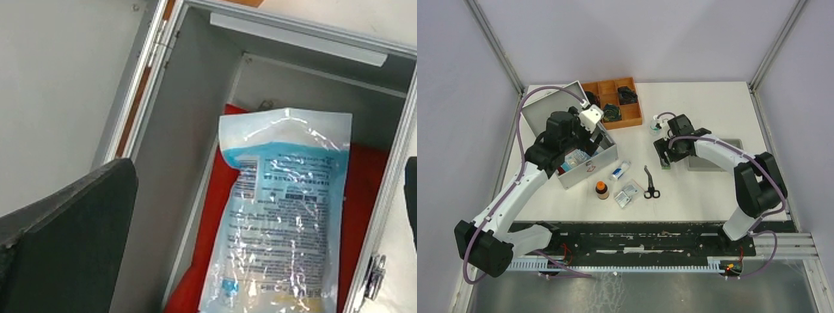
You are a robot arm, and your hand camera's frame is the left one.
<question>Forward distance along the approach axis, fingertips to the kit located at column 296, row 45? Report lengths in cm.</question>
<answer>12.8 cm.</answer>
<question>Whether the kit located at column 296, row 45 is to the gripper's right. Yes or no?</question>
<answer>Yes.</answer>
